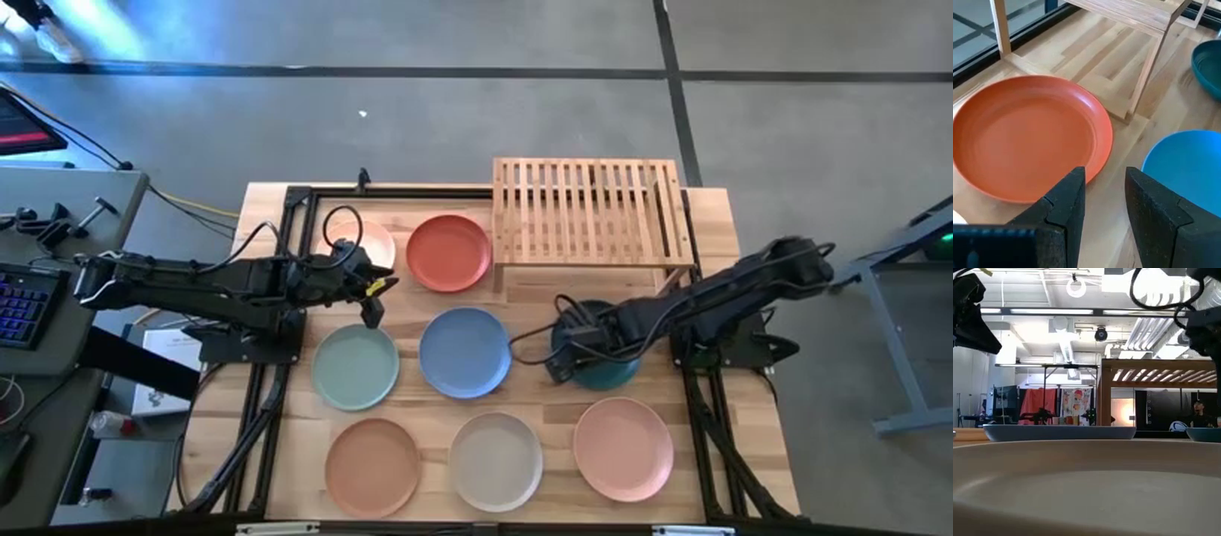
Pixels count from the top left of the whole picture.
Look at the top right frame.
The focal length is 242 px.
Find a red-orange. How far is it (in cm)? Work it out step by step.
Pixel: (1025, 138)
Edges: (954, 164), (1105, 109)
Apparent size = √((1105 − 954)² + (164 − 109)²) = 161 px
Real size ≈ 19.4 cm
Depth = focal length × real size ÷ apparent size = 242 × 19.4 ÷ 161 = 29.2 cm
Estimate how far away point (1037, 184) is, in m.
0.283
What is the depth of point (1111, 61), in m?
0.456
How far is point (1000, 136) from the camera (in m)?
0.317
